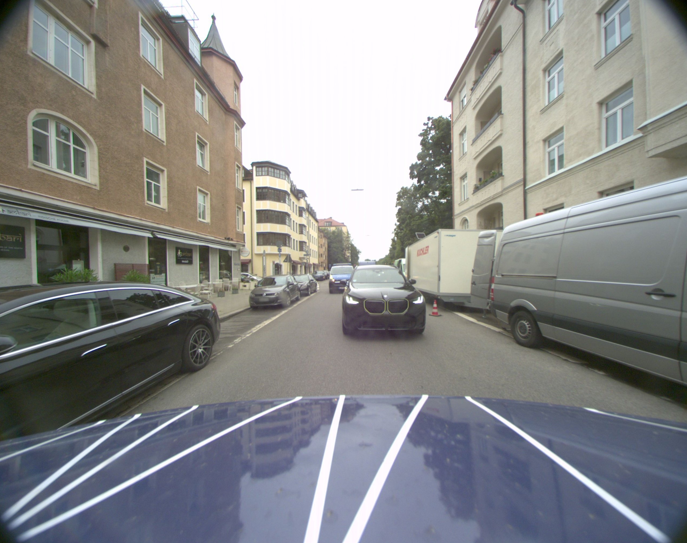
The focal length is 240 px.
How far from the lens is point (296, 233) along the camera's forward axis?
142ft

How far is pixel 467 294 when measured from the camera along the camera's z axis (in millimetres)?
8414

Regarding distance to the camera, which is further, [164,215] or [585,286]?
[164,215]

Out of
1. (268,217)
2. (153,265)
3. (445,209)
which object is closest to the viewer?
(153,265)

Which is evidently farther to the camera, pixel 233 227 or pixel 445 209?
pixel 445 209

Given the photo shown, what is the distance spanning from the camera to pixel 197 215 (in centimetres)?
1503

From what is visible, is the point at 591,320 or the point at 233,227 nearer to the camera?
the point at 591,320

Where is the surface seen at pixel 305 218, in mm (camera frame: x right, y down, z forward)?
(-7322, -10125, 46871)

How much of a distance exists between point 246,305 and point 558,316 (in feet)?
39.3

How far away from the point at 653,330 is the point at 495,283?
2993mm

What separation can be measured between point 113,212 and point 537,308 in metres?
14.2

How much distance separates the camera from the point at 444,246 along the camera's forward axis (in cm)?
849

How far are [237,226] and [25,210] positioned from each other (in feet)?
41.5

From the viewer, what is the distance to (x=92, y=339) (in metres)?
2.55

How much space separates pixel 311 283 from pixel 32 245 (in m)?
11.7

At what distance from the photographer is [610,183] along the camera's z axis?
9395 millimetres

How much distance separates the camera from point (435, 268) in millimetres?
8823

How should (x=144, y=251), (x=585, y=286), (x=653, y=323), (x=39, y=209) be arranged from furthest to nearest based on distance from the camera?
1. (x=144, y=251)
2. (x=39, y=209)
3. (x=585, y=286)
4. (x=653, y=323)

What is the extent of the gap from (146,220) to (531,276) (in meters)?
14.6

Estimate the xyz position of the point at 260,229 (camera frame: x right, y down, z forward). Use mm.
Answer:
(-11798, -5884, 34578)

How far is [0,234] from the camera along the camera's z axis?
658 cm

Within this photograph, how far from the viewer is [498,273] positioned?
559cm

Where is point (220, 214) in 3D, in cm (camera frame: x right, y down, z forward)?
(-889, -416, 1771)
